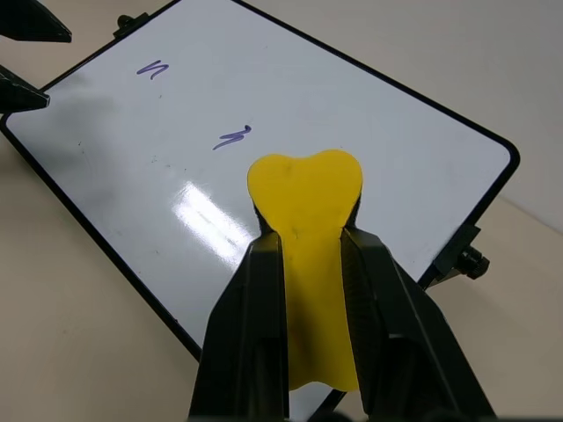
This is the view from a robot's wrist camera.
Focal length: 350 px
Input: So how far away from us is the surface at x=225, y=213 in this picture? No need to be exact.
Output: 19 centimeters.
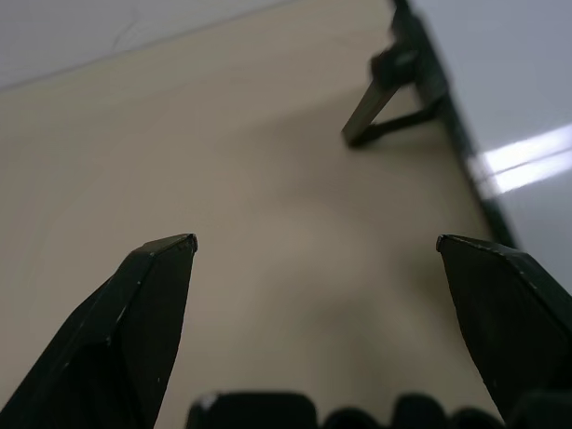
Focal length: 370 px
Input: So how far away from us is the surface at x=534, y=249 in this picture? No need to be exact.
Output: 11 centimeters.
